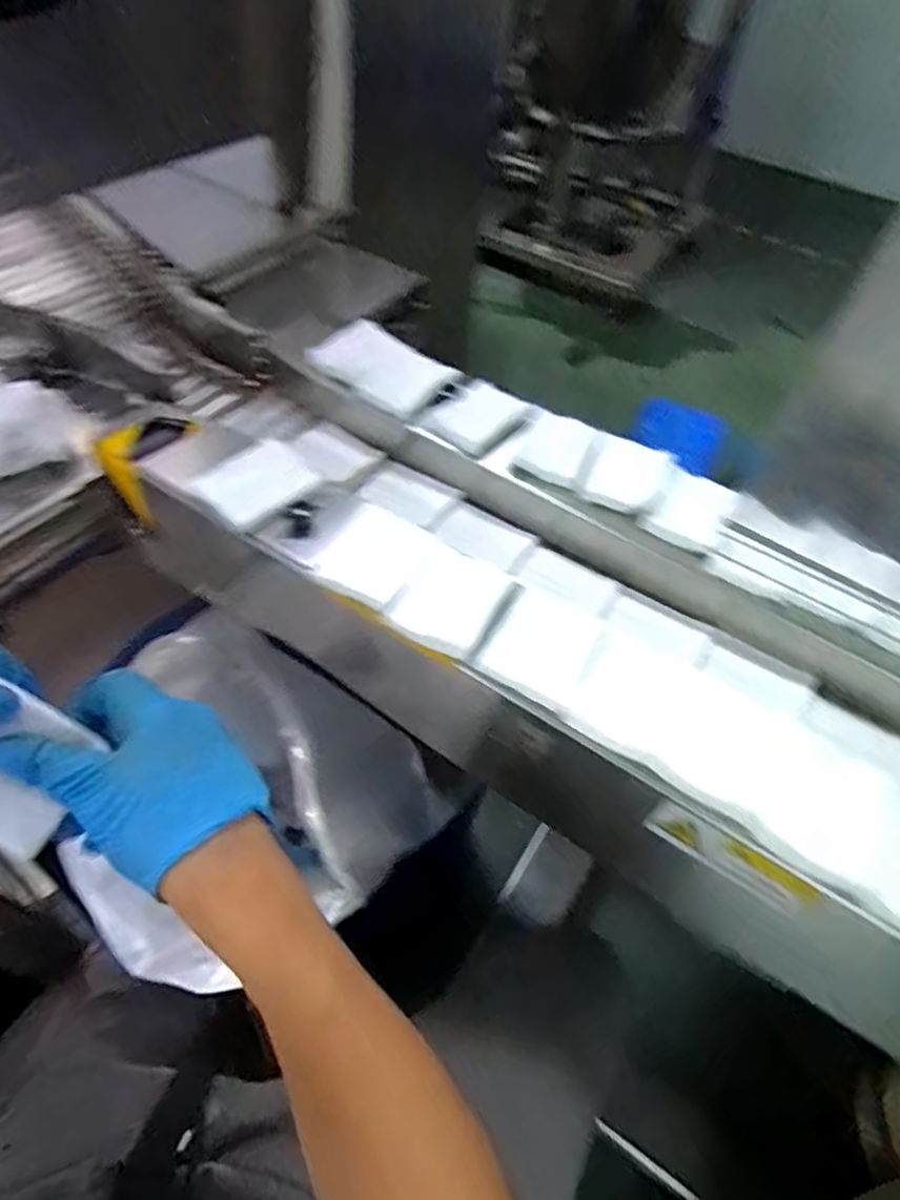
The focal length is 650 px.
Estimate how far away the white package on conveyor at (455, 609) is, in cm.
50.7
